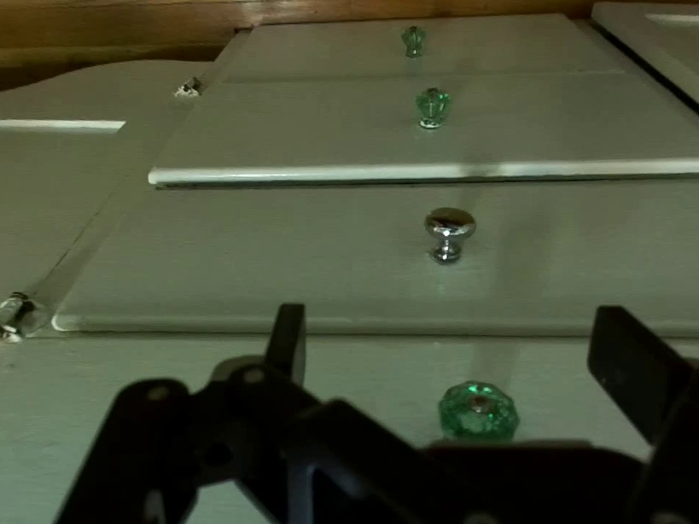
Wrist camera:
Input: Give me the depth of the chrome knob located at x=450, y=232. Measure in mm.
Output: Around 317 millimetres
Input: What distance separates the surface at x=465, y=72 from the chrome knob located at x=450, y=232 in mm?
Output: Around 343 millimetres
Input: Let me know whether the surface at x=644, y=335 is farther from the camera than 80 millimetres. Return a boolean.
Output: True
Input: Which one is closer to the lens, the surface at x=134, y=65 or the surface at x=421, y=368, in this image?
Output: The surface at x=421, y=368
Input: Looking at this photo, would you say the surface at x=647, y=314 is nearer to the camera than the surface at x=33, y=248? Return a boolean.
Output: True
